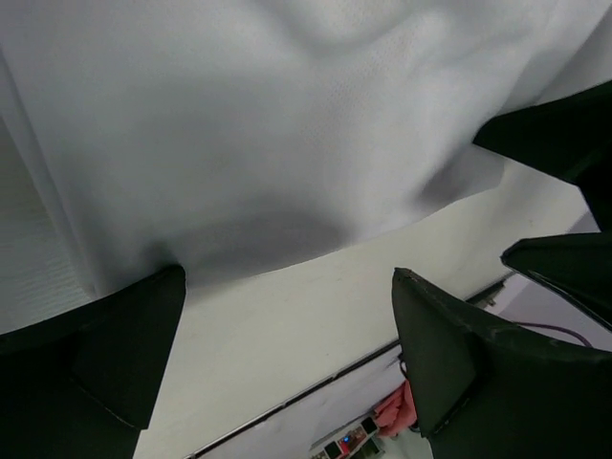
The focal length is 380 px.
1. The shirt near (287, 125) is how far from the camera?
13.1 cm
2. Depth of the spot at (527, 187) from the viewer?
33.2 cm
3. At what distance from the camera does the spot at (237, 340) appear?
22.7 cm
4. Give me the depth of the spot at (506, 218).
36.1 cm
